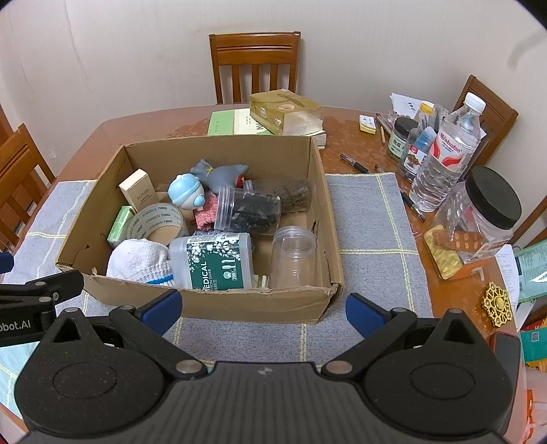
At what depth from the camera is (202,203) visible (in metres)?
0.318

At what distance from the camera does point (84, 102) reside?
1035 millimetres

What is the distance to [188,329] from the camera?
27.4 cm

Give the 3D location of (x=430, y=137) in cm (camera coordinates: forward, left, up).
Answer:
(33.8, -27.8, 16.3)

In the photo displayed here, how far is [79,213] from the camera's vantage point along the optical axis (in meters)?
0.244

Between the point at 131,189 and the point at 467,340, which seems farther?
the point at 131,189

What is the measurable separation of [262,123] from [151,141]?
237 millimetres

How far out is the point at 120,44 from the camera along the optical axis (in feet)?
2.659

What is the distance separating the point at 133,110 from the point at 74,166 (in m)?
0.843

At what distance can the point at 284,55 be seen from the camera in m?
0.866

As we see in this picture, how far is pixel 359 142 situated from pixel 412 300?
0.354 m

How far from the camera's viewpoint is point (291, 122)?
42.1 centimetres

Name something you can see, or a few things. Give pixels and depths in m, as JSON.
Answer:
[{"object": "cardboard box", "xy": [212, 302], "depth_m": 0.212}]

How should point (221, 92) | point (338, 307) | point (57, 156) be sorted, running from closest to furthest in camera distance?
1. point (338, 307)
2. point (221, 92)
3. point (57, 156)

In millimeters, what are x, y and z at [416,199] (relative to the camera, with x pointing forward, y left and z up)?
(376, -258, 59)

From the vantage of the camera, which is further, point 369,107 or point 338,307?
point 369,107

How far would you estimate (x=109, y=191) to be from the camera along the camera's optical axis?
0.996ft

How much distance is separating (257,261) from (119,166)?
24.5 cm
